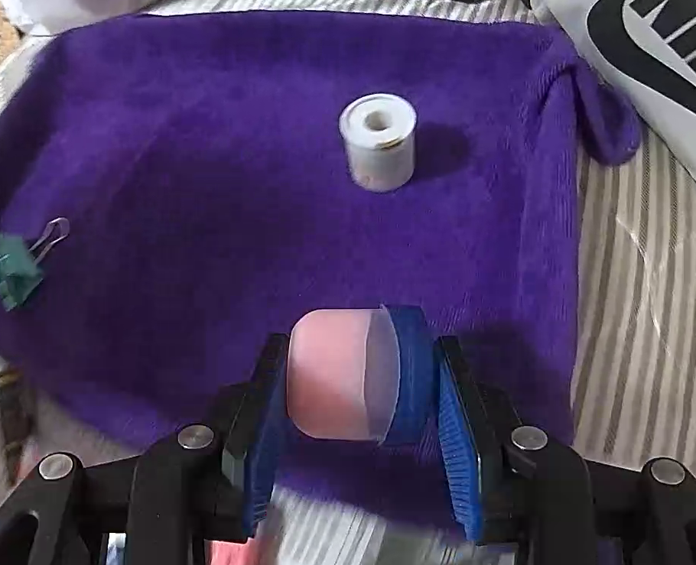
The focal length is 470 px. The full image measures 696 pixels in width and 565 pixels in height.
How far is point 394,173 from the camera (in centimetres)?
19.0

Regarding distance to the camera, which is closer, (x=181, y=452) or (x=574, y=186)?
(x=181, y=452)

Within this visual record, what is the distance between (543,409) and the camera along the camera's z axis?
0.410 feet

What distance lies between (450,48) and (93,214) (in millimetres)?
200

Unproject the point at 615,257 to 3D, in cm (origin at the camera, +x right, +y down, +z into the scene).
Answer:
(11.3, -0.8, 17.6)

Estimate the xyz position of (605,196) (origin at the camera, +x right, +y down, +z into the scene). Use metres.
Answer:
(0.117, -0.037, 0.189)

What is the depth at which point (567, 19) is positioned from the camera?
0.638 ft

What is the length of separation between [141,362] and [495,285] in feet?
0.485

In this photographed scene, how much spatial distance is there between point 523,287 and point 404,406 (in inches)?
2.80

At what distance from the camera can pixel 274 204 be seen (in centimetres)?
20.6

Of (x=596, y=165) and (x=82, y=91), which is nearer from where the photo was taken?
(x=596, y=165)

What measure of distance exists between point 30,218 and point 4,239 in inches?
1.17

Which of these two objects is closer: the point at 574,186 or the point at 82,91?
the point at 574,186

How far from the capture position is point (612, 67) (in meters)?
0.182

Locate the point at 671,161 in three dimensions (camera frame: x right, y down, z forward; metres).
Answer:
(0.162, -0.056, 0.189)

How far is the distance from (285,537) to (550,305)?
0.122m

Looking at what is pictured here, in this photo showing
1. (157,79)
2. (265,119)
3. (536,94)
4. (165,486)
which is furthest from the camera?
(157,79)

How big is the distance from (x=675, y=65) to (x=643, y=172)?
59 millimetres

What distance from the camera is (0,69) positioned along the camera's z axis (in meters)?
0.333

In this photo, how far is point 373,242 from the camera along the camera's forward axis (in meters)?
0.191

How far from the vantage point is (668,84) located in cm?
15.3

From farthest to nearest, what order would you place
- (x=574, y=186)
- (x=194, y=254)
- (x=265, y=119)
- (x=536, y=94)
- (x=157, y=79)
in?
(x=157, y=79) > (x=265, y=119) > (x=194, y=254) > (x=536, y=94) > (x=574, y=186)

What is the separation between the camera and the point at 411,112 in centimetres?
17.8
